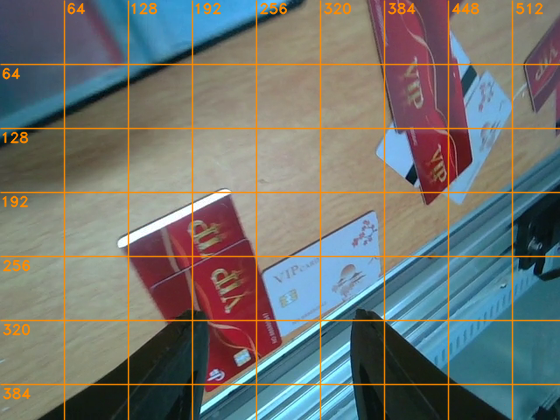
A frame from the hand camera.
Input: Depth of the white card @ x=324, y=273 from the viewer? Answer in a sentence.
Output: The estimated depth of the white card @ x=324, y=273 from the camera is 21.7 cm.
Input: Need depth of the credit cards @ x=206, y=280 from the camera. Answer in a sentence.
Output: The distance between the lens and the credit cards @ x=206, y=280 is 17.4 cm.
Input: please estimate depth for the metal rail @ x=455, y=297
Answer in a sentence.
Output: Seen from the camera, the metal rail @ x=455, y=297 lies at a depth of 31.5 cm.
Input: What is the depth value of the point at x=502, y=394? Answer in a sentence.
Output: The point at x=502, y=394 sits 48.6 cm from the camera.
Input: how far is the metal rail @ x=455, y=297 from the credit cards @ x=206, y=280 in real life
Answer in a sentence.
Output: The distance separating the credit cards @ x=206, y=280 and the metal rail @ x=455, y=297 is roughly 25.0 cm.
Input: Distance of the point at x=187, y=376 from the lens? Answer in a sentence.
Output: From where the picture was taken, the point at x=187, y=376 is about 8.2 cm away.
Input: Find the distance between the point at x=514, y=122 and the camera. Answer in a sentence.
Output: The scene depth at the point at x=514, y=122 is 27.0 cm.
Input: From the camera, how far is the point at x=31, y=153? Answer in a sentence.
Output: The distance between the camera and the point at x=31, y=153 comes out to 11.9 cm.
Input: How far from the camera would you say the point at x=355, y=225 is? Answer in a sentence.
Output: The point at x=355, y=225 lies at roughly 21.5 cm from the camera.
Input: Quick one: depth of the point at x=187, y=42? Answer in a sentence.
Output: The camera is separated from the point at x=187, y=42 by 12.5 cm.
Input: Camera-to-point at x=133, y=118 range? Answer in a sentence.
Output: In camera coordinates, the point at x=133, y=118 has a depth of 13.2 cm.
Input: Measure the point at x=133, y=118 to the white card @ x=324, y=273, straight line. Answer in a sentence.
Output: The white card @ x=324, y=273 lies at a distance from the point at x=133, y=118 of about 14.2 cm.
